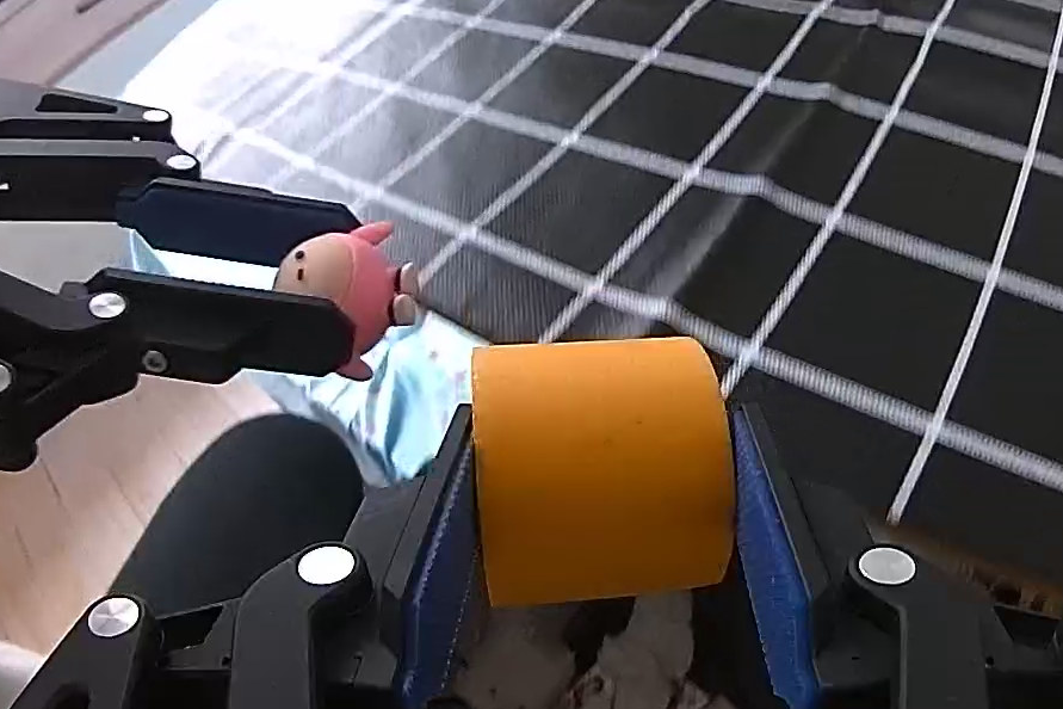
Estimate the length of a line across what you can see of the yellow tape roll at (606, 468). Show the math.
True span ≈ 4.3 cm
Edge pixels: (597, 342), (610, 596)
Apparent span = √((610 - 597)² + (596 - 342)²) = 254 px
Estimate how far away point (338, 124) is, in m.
0.283
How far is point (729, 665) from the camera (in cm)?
33.3
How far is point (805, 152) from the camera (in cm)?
22.0
